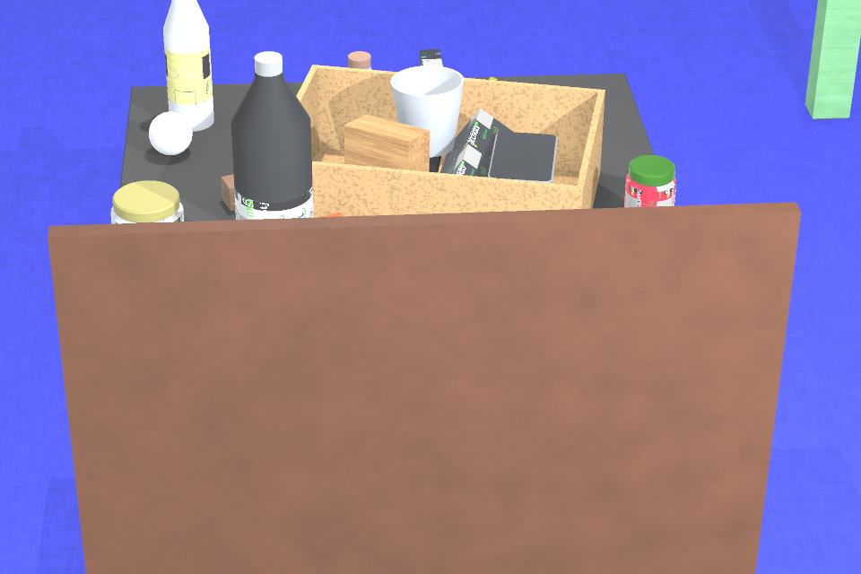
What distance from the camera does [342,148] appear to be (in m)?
2.579

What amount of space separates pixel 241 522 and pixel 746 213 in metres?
0.613

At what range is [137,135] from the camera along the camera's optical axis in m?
2.616

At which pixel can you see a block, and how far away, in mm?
(386,144), 2381 mm

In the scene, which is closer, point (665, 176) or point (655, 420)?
point (655, 420)

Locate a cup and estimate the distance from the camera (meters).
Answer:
(430, 103), 2.400 meters

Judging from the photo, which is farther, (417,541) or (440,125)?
(440,125)

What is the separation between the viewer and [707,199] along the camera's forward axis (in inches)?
156.63

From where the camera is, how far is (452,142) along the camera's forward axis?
8.064 feet

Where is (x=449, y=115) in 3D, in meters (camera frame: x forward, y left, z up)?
(2.423, -0.024, 0.213)

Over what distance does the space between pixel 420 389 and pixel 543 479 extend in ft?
0.582

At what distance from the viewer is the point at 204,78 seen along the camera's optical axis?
2.595 m

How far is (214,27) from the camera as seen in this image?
4.654 metres

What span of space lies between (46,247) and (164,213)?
1.608m

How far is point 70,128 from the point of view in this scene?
4216mm

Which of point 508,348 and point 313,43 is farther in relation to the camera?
point 313,43

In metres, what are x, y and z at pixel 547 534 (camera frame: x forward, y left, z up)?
(2.077, -0.124, -0.263)

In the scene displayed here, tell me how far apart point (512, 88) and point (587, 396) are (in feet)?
2.050

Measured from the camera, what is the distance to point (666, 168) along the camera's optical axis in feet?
7.685
